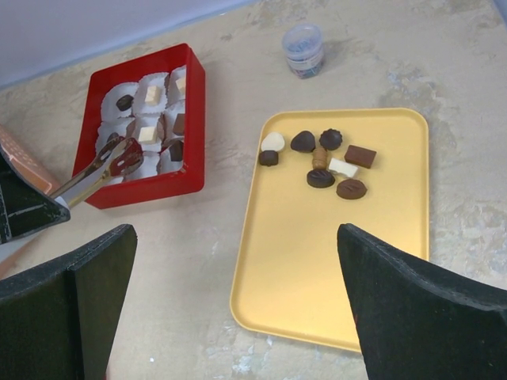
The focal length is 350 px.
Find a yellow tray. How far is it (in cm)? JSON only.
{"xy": [290, 302], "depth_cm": 41.3}
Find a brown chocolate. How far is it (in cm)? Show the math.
Pixel: (360, 156)
Edge pixels: (346, 152), (373, 160)
Size in pixels = √((373 - 346)² + (160 - 152)²) = 28 px
Physical size ≈ 3.4 cm
Distance from the camera = focal length · physical size / size in pixels = 350 · 3.4 / 28 = 42.5 cm
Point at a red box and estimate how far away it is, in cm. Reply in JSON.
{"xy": [180, 182], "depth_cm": 49.0}
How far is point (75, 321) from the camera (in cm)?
9.5
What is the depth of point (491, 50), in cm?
45.3
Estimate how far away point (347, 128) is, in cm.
47.7
